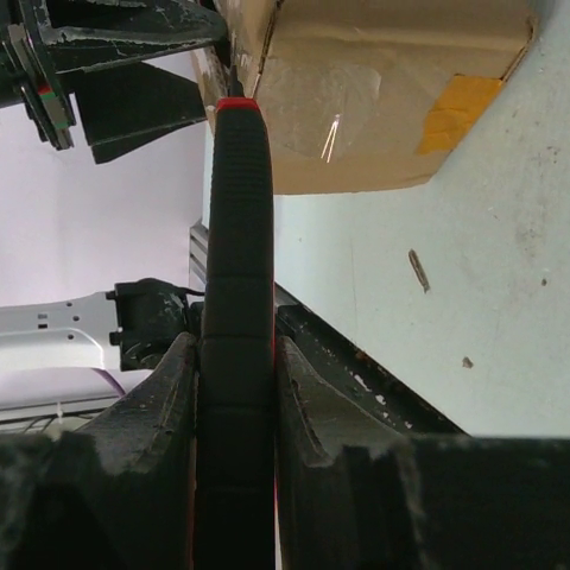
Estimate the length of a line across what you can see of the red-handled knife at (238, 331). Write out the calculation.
Actual size ≈ 1.6 cm
Endpoints: (202, 331), (273, 331)
Size in pixels = 273 - 202 = 71 px
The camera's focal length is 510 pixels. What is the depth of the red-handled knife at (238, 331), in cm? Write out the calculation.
Depth = focal length × actual size / size in pixels = 510 × 1.6 / 71 = 11.5 cm
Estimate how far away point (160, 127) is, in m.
0.287
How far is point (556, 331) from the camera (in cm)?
21.4
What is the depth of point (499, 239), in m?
0.240
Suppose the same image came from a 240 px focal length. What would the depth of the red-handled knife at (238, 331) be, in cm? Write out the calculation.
Depth = focal length × actual size / size in pixels = 240 × 1.6 / 71 = 5.4 cm
